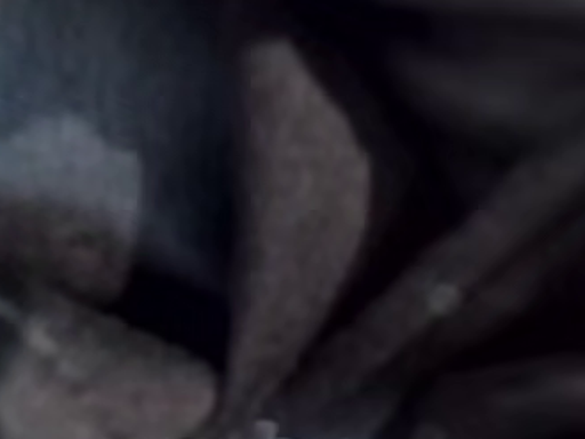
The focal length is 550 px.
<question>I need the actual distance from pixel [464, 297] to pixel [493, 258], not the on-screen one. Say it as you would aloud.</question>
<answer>Seven millimetres</answer>
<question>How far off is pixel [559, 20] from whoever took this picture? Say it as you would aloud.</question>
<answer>Eighty-six millimetres</answer>
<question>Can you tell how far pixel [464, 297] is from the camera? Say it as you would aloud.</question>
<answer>Seventy-eight millimetres</answer>
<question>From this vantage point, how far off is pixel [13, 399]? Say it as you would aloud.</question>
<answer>Seventy-six millimetres</answer>
